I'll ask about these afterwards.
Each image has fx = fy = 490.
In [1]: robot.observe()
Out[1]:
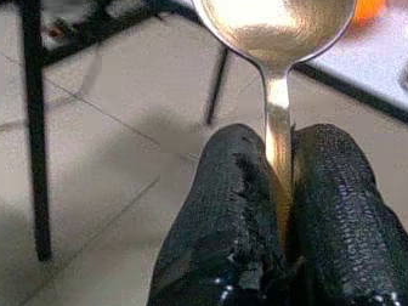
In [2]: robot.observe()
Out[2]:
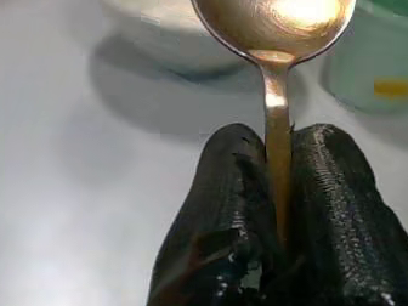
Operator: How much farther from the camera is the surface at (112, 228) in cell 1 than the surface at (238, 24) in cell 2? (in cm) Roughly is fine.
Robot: 93 cm
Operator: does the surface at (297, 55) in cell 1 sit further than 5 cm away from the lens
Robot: yes
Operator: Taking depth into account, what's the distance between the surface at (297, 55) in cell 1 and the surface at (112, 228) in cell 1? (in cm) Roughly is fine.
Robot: about 97 cm
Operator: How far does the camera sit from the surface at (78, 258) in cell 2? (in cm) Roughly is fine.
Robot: about 24 cm
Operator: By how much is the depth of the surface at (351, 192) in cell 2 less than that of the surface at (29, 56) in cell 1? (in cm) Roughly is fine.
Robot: 63 cm
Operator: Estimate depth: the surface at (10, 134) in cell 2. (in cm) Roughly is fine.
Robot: about 30 cm
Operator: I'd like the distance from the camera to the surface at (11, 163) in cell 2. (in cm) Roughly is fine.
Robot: about 28 cm
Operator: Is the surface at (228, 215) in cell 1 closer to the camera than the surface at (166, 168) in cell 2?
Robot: yes
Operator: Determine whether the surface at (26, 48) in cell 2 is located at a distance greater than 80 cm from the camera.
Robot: no
